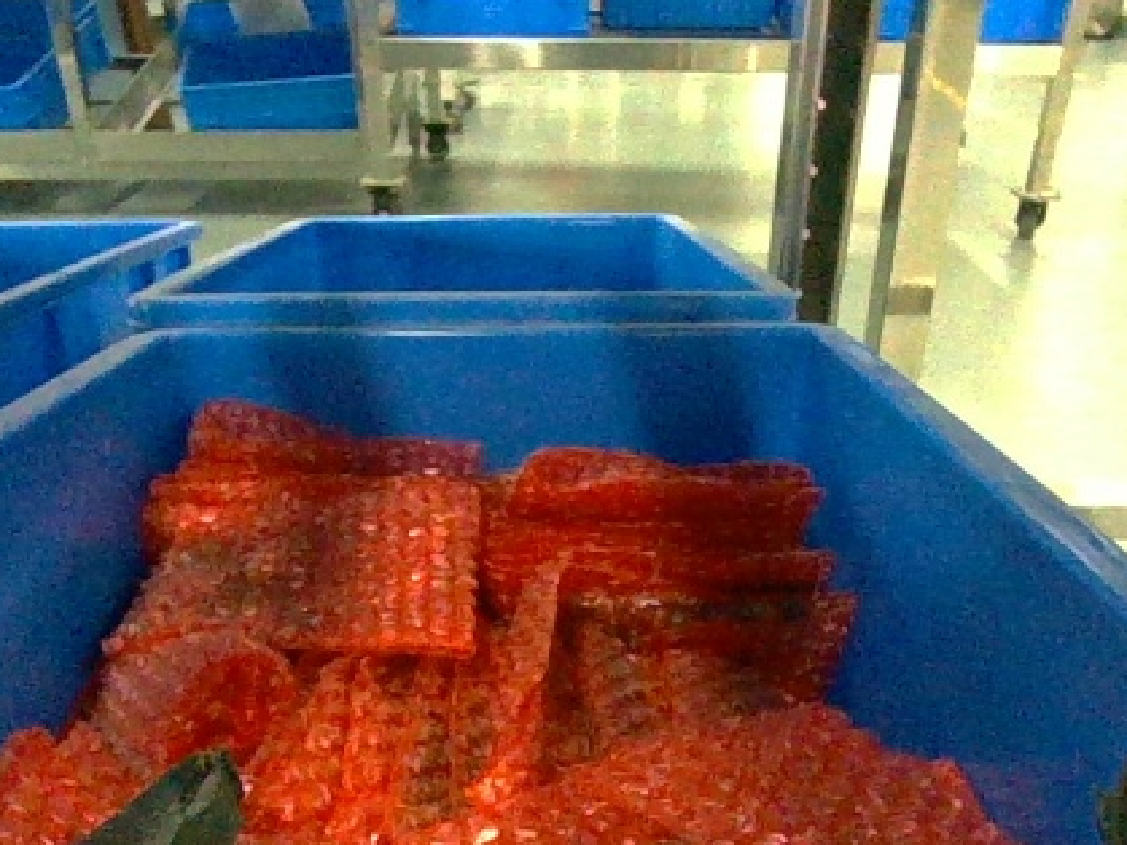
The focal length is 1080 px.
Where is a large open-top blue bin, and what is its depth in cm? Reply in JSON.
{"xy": [342, 267], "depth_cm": 96.8}
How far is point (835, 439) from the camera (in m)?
0.486
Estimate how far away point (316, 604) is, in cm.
41.0
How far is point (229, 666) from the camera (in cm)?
34.2
